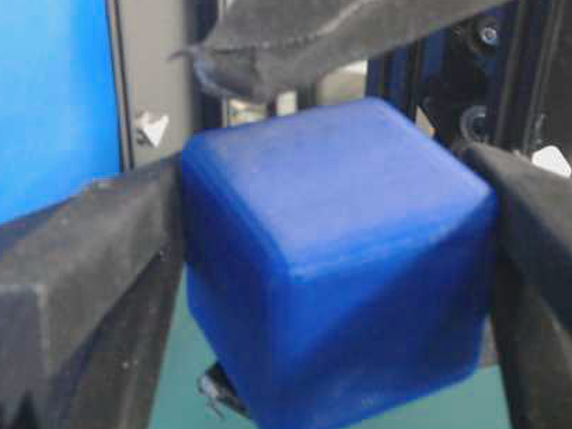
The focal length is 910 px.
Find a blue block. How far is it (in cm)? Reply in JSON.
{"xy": [341, 247], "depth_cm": 11.8}
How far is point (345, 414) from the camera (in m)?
0.13
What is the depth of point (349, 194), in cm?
12.8
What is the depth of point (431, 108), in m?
0.23
